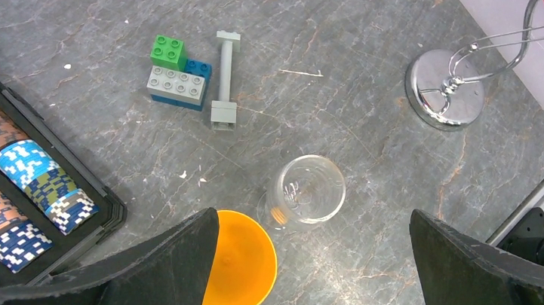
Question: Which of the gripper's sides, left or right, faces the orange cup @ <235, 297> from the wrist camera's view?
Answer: left

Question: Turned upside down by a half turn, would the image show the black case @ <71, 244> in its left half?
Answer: no

